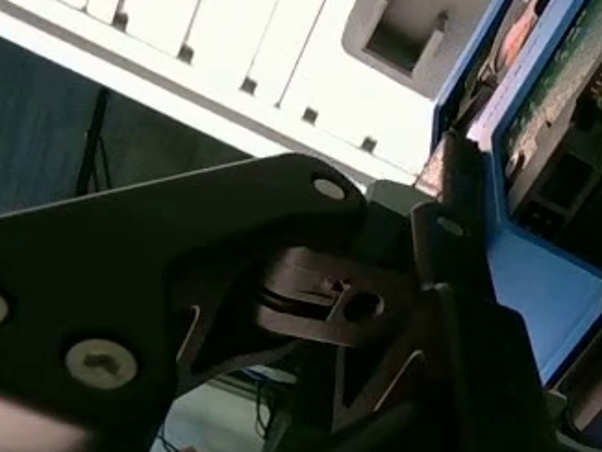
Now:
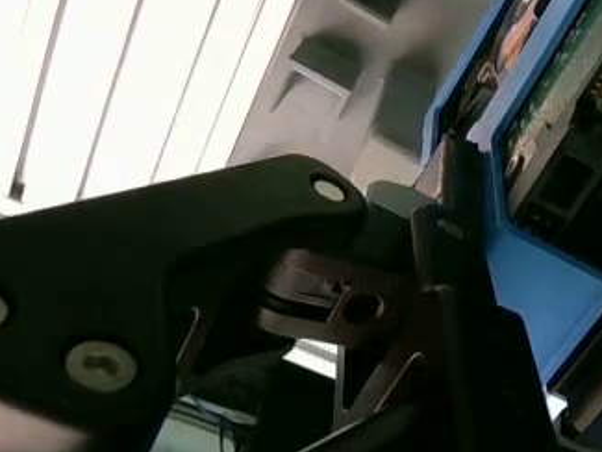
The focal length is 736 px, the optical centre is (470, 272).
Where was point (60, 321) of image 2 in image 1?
on the gripper
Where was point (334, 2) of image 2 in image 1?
out of view
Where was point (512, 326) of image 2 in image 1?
on the gripper
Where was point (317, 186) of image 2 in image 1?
on the gripper
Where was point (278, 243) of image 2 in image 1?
on the gripper
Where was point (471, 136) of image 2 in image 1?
moved
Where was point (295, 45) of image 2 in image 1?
out of view
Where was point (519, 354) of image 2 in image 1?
on the gripper
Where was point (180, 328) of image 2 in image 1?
on the gripper
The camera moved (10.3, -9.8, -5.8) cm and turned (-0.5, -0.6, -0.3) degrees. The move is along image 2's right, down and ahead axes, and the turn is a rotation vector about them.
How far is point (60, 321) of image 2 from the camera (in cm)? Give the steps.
In image 1: it moves with the camera, so can't triangulate
Depth ≈ 7.0 cm
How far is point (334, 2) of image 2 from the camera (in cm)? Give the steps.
In image 1: out of view, so can't triangulate
Depth ≈ 41.3 cm
